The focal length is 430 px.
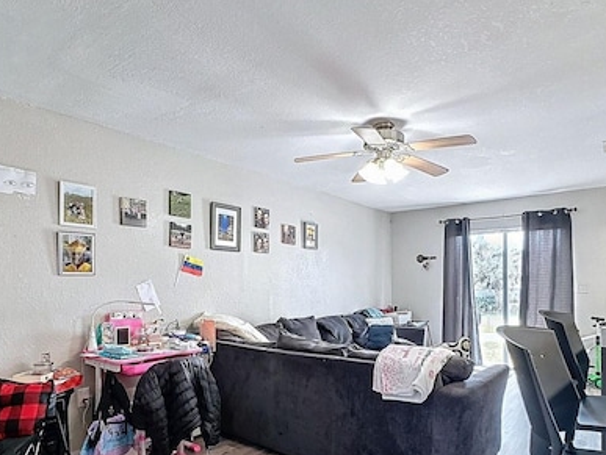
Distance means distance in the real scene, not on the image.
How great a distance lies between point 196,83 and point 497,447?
2.93 m

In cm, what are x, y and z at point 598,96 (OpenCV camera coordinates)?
(181, -78, 274)

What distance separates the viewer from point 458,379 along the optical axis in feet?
7.34

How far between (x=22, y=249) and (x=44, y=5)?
1.52m

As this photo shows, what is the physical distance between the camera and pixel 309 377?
2681 mm

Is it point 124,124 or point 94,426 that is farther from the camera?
point 124,124

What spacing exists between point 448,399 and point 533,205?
447 centimetres

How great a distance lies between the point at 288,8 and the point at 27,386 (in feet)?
7.18

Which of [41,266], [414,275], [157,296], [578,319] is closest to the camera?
[41,266]

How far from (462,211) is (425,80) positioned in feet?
13.8

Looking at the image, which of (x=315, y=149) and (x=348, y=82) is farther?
(x=315, y=149)

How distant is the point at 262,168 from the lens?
4.45 m

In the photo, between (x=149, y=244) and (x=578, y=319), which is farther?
(x=578, y=319)

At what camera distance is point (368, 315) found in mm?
5747

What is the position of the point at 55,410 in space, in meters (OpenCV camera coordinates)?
(-1.52, 1.13, 2.49)

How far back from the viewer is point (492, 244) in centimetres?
617

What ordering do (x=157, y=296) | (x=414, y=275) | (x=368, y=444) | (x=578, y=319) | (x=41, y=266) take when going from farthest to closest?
(x=414, y=275) → (x=578, y=319) → (x=157, y=296) → (x=41, y=266) → (x=368, y=444)

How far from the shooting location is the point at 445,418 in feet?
7.06

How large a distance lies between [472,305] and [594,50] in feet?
14.5

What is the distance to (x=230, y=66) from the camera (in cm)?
241

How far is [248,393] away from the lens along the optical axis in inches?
120

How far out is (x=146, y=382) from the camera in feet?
8.30

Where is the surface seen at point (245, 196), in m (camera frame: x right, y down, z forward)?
(-0.59, -0.29, 4.43)
